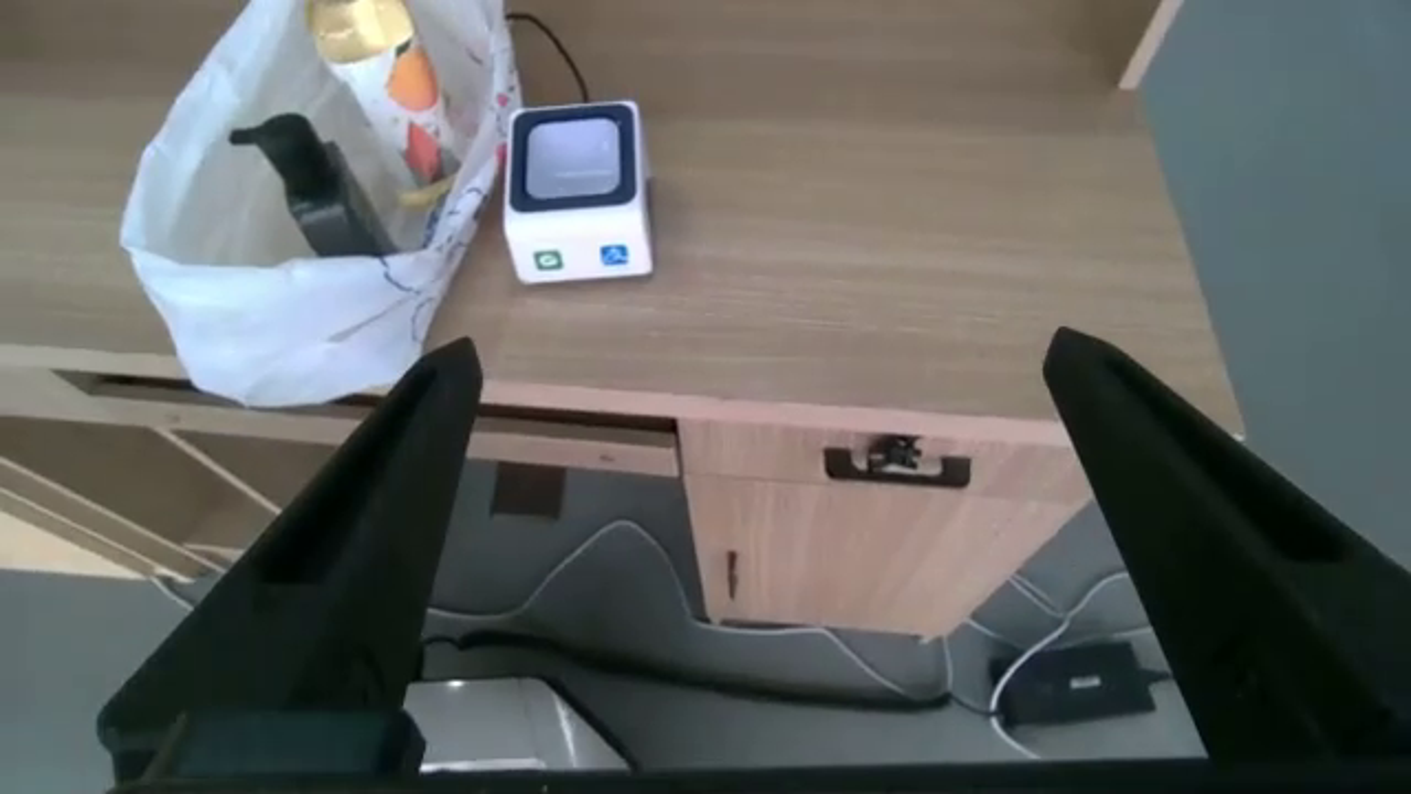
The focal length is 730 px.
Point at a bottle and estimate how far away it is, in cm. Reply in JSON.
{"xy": [331, 208], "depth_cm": 44.3}
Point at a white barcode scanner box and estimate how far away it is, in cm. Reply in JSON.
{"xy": [576, 164], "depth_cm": 49.9}
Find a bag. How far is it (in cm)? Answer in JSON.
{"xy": [296, 327], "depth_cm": 42.7}
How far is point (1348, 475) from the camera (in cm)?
112.3
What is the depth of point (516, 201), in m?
0.484
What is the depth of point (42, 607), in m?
1.051
